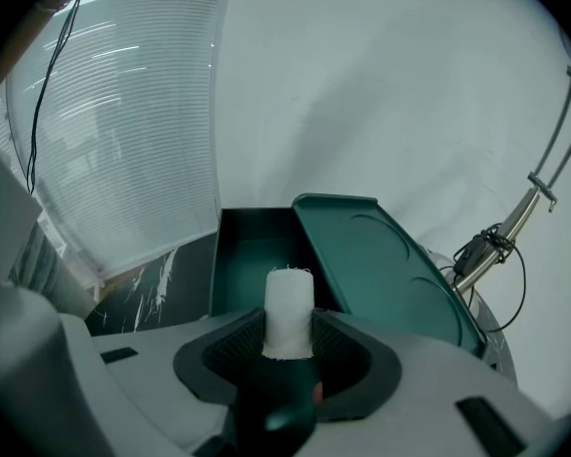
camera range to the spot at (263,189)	101.6 centimetres
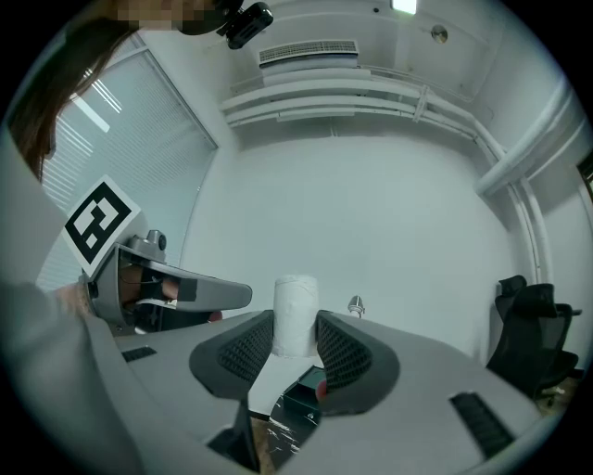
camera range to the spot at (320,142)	136.8 centimetres
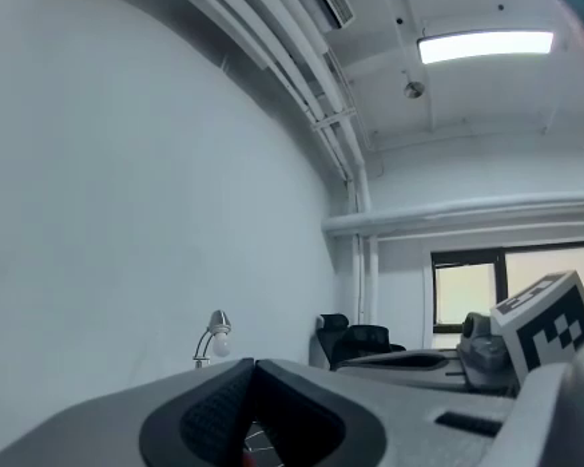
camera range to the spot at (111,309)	49.8 centimetres
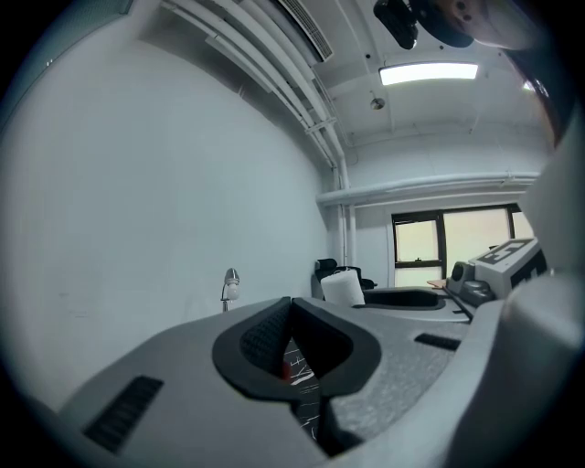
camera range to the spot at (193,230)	73.1 centimetres
